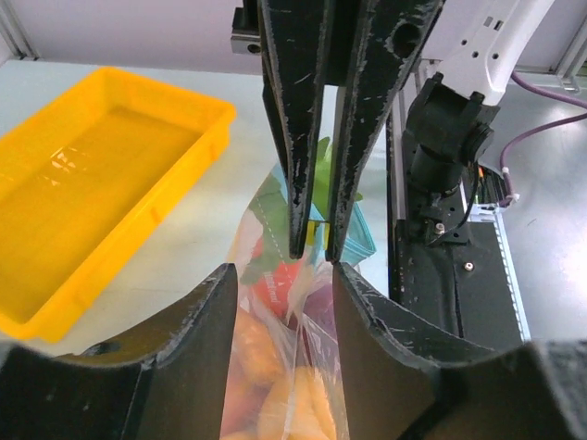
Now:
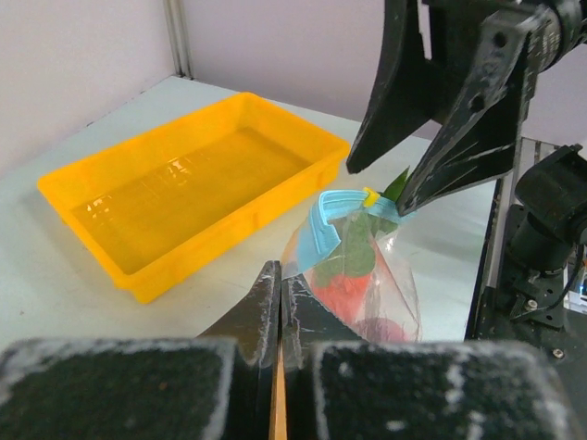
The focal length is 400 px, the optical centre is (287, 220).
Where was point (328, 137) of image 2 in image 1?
[209, 102]
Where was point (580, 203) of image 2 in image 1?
[464, 125]
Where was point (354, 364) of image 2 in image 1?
on the gripper
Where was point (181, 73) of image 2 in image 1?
[20, 54]
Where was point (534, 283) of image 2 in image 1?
[438, 206]
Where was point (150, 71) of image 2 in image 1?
out of view
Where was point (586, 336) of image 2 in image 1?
[488, 243]
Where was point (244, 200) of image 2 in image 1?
[137, 192]
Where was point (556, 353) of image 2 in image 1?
[468, 266]
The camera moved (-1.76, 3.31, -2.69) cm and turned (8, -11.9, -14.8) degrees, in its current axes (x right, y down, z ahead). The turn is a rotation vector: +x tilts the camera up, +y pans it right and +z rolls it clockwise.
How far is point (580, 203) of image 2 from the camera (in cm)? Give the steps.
In image 1: (464, 125)
Lens distortion: small
With the camera's turn undone = (464, 125) rotated by (-8, 11.9, 14.8) degrees = (584, 238)
Disparity in y = 238 − 203 = 35 px
Pixels from centre = 238 − 220 = 18 px
Depth = (focal length × move down − pixels from centre × move ahead) ÷ disparity = (400 × 3.31 − 18 × (-2.69)) ÷ 35 = (1324 − (-48.42)) ÷ 35 = 1372.42 ÷ 35 = 39.2 cm
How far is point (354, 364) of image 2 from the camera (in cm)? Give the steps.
In image 1: it moves with the camera, so can't triangulate
Estimated depth ≈ 3.3 cm
